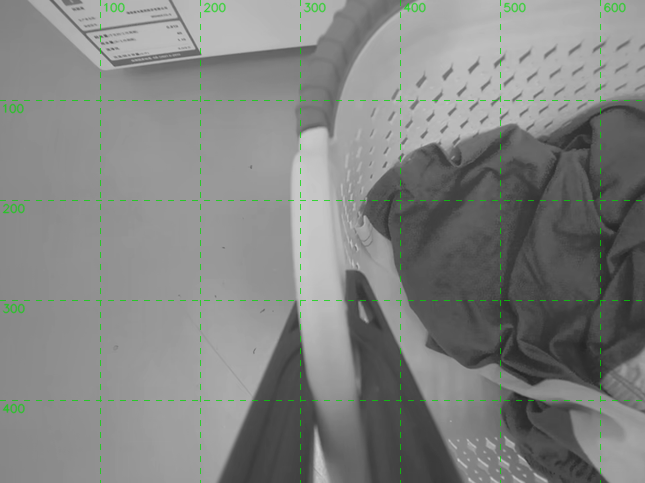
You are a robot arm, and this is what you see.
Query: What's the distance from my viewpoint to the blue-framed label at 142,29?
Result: Approximately 0.187 m.
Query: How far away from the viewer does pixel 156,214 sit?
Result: Approximately 0.231 m.
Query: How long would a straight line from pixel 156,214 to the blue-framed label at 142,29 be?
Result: Approximately 0.113 m.
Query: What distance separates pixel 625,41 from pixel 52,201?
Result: Approximately 0.350 m.
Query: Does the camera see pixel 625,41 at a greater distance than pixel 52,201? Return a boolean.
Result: False
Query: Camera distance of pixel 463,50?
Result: Approximately 0.133 m.
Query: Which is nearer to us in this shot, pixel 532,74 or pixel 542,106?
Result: Pixel 532,74.
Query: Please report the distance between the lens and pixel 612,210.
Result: Approximately 0.165 m.
